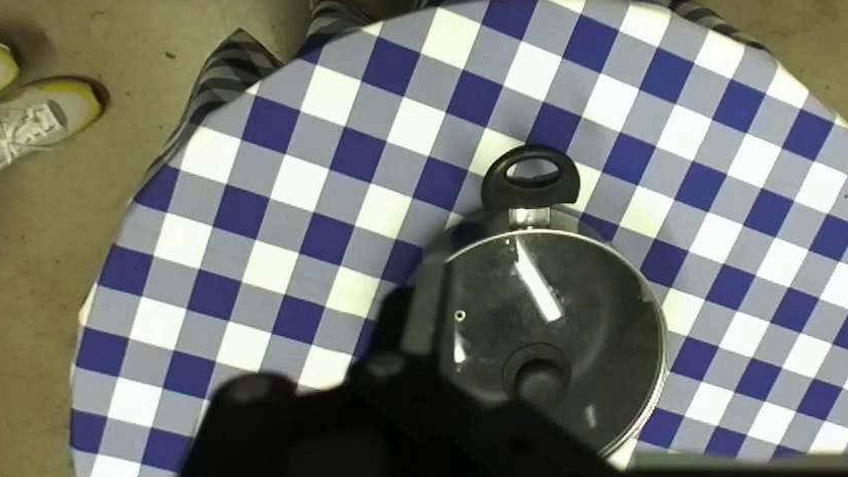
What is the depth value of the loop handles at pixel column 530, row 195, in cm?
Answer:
About 60.2 centimeters from the camera.
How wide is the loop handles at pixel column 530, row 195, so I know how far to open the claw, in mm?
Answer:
That'd be about 53 millimeters.
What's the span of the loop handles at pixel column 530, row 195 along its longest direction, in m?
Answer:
Roughly 0.078 meters at its longest.
